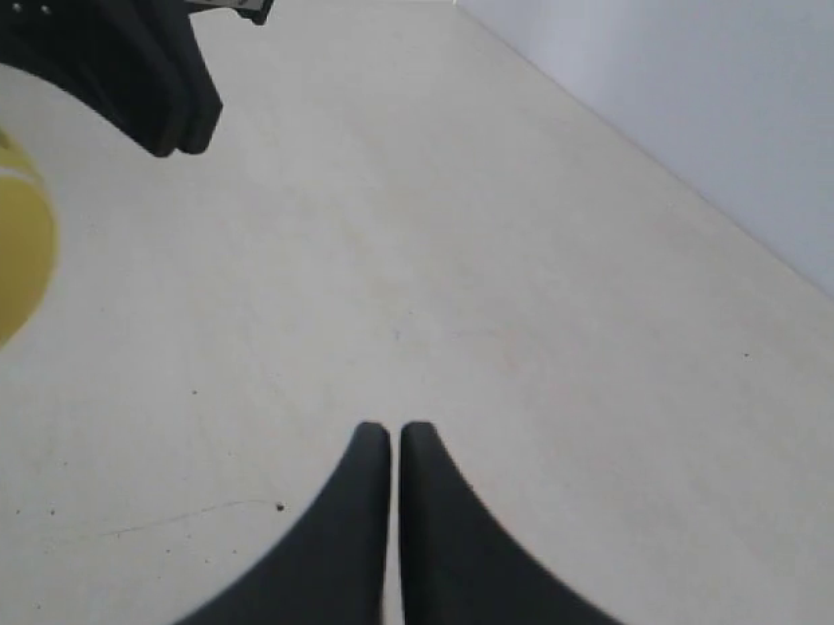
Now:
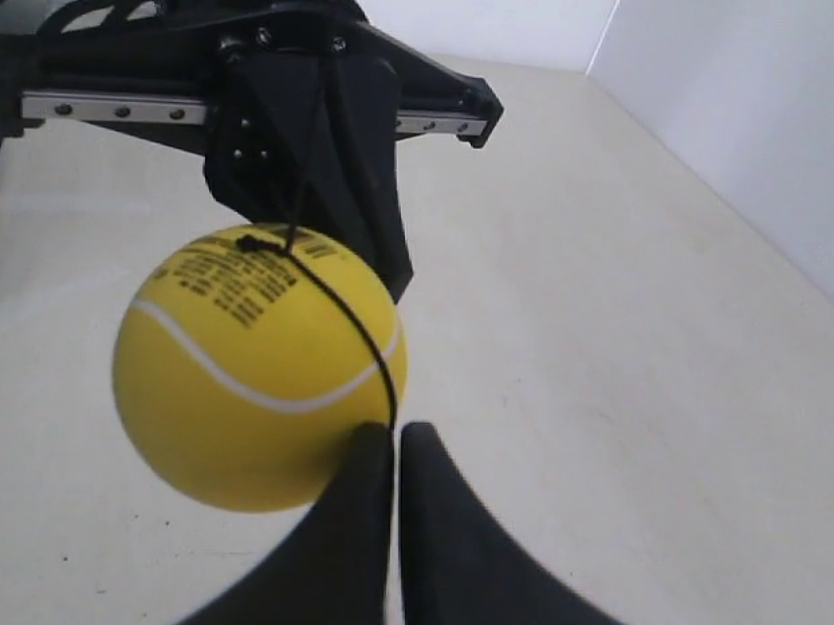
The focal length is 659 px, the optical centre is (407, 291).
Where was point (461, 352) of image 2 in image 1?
[352, 295]
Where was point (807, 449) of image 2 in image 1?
[686, 338]
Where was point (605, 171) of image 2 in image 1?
[481, 99]
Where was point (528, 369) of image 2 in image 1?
[420, 302]
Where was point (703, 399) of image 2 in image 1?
[588, 305]
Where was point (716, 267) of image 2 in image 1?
[593, 180]
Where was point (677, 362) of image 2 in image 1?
[562, 275]
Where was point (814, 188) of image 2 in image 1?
[675, 92]
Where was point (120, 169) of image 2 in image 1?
out of view
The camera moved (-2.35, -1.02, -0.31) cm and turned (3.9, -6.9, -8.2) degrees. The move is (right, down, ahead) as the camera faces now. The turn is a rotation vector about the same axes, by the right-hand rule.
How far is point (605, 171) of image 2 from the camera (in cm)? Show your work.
In image 1: (481, 99)
Lens distortion: small
Without the rotation = (481, 99) rotated by (-3.9, 6.9, 8.2) degrees = (585, 161)
Disparity in x = 585 - 605 = -20 px
Pixels from centre = 585 - 407 = 178 px
Depth = (focal length * move right - pixels from centre * move ahead) / disparity = (659 * (-2.35) - 178 * (-0.31)) / (-20) = (-1548.65 - (-55.18)) / (-20) = -1493.47 / (-20) = 74.7 cm
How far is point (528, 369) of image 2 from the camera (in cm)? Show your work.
In image 1: (420, 302)
Lens distortion: small
Without the rotation = (420, 302) rotated by (-3.9, 6.9, 8.2) degrees = (495, 355)
Disparity in x = 495 - 528 = -33 px
Pixels from centre = 495 - 407 = 88 px
Depth = (focal length * move right - pixels from centre * move ahead) / disparity = (659 * (-2.35) - 88 * (-0.31)) / (-33) = (-1548.65 - (-27.28)) / (-33) = -1521.37 / (-33) = 46.1 cm
